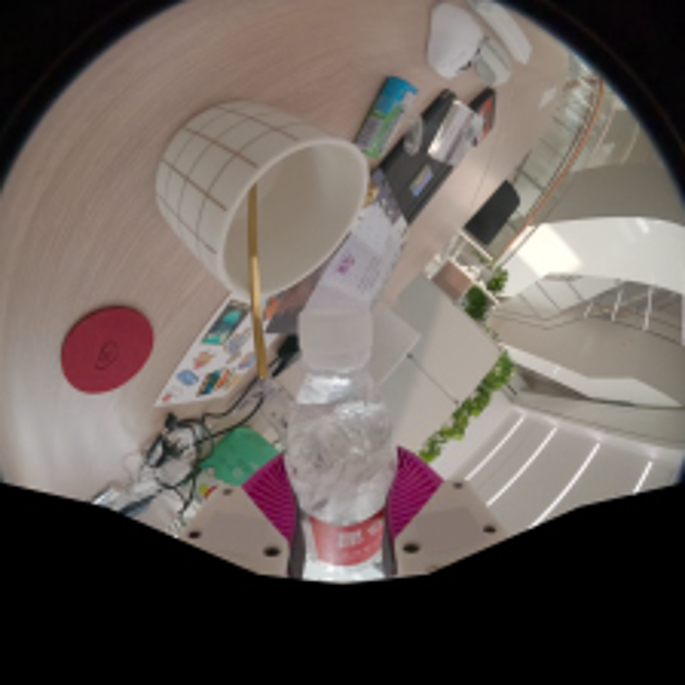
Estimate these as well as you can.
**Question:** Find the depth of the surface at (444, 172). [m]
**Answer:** 0.328 m

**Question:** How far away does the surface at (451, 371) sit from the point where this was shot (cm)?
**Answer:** 270.2 cm

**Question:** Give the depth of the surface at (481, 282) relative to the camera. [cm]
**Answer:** 287.9 cm

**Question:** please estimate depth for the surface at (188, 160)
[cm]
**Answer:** 7.4 cm

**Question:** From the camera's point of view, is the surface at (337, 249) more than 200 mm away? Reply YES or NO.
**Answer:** YES

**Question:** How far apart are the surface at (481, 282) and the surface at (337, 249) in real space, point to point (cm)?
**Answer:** 313.8 cm

